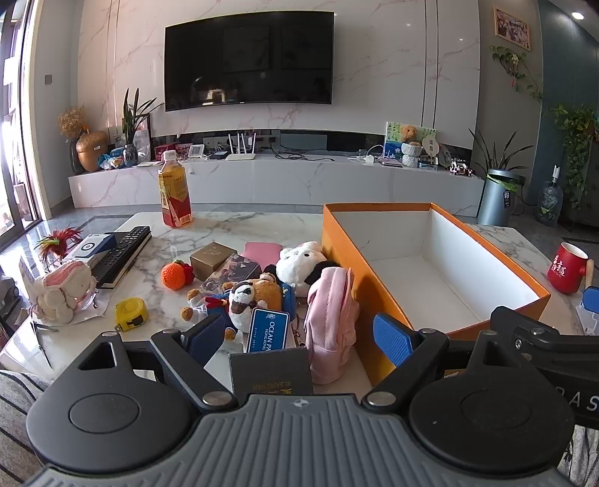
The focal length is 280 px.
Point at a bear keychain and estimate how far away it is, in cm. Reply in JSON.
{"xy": [251, 296], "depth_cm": 28.5}
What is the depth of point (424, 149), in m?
1.75
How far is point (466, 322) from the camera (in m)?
0.35
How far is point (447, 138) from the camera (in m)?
1.77
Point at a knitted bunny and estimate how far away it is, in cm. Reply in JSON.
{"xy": [62, 290], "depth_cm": 30.5}
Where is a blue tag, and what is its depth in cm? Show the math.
Location: (268, 329)
Opposite edges: (250, 329), (286, 336)
Size in pixels = sqrt((286 - 250)^2 + (336 - 329)^2) = 37 px
Physical size ≈ 3.7 cm
Depth = focal length * physical size / size in pixels = 280 * 3.7 / 37 = 28.0 cm
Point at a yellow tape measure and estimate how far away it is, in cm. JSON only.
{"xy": [128, 312], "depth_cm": 32.9}
